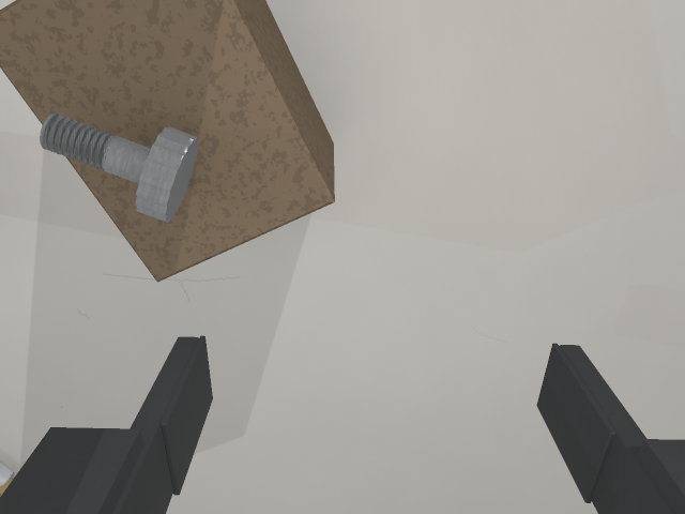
Q1. What's the spatial distance between the bolt at 128,161 and the box at 186,88?
A1. around 2.1 centimeters

Q2. Would you say the box at 186,88 sits under 7 centimeters away from the camera?
A2. no

Q3. Please tell me the depth of point 230,361 as seen from the camera.
A3. around 21.6 centimeters

Q4. What's the range from the camera to the bolt at 128,161?
A4. around 9.8 centimeters

